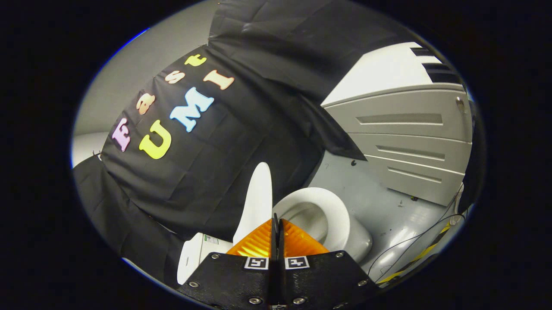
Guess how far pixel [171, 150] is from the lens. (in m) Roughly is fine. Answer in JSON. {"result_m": 0.86}
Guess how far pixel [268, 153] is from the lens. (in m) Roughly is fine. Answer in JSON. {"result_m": 1.12}
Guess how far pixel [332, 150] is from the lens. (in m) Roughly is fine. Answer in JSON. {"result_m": 1.15}
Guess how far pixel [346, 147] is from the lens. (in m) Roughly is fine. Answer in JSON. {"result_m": 1.04}
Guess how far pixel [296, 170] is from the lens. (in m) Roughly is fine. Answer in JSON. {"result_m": 1.22}
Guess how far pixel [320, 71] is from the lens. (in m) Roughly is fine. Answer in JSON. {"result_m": 0.69}
